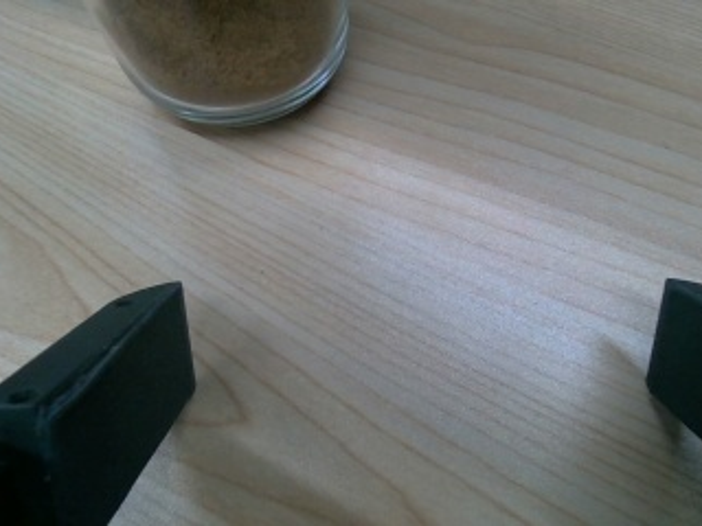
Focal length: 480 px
(1) Give me the depth of the point at <323, 472>.
Solution: around 0.069 meters
(2) what is distance of the point at <306, 329> to the camera
Solution: around 0.079 meters
(3) Which is nearer to the camera, would you say: the point at <591, 248> or the point at <529, 58>?
Solution: the point at <591, 248>
(4) What is the distance between the camera and the point at <31, 351>?
Solution: around 0.080 meters
(5) Can you tell if the point at <512, 117> is more than 0.23 meters away from the camera? Return a boolean.
Solution: false
